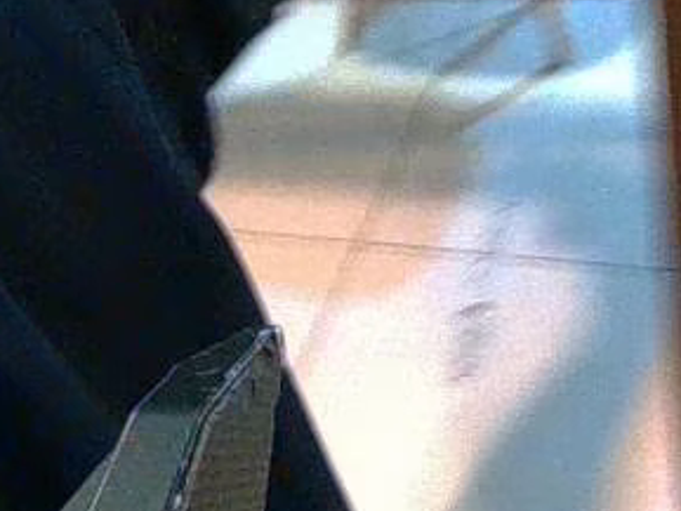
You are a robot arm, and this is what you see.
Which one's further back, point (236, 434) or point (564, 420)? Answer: point (564, 420)
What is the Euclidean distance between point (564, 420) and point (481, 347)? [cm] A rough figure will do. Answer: 13
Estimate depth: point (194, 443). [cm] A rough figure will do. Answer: 9
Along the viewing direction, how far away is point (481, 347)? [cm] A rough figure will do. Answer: 102
